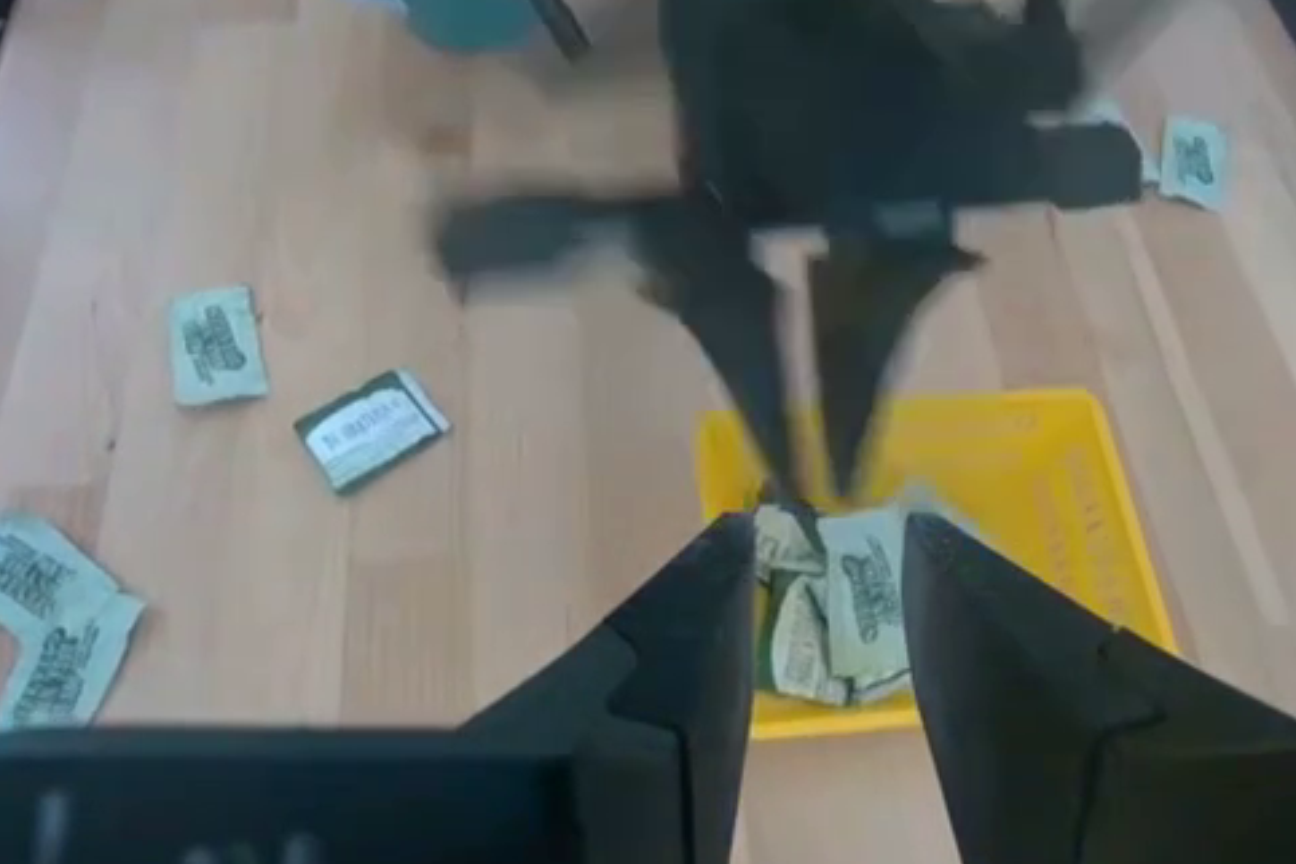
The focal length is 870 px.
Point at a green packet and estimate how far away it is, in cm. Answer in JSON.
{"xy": [376, 425], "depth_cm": 35.9}
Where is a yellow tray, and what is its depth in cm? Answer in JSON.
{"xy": [1007, 449], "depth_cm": 34.9}
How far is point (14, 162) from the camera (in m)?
0.405
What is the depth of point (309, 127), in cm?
42.7
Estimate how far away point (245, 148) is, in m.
0.418
